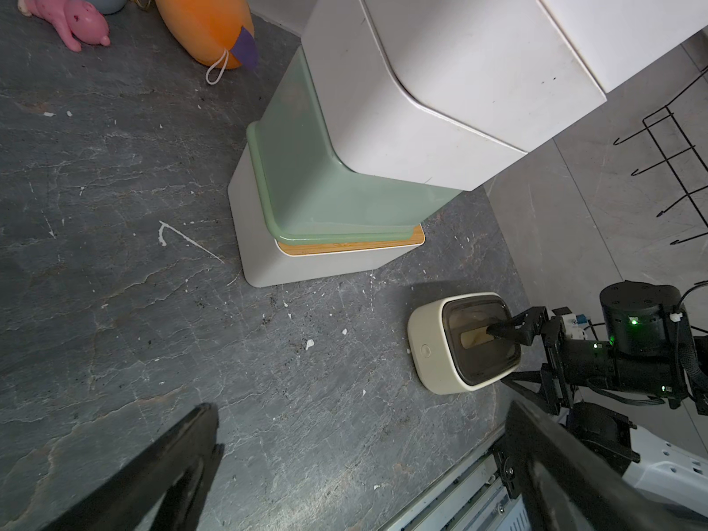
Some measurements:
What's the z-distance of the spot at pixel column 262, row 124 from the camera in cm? 27.1
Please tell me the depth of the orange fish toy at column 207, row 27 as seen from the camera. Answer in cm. 33.1
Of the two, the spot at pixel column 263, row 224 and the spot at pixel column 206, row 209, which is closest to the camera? spot at pixel column 263, row 224
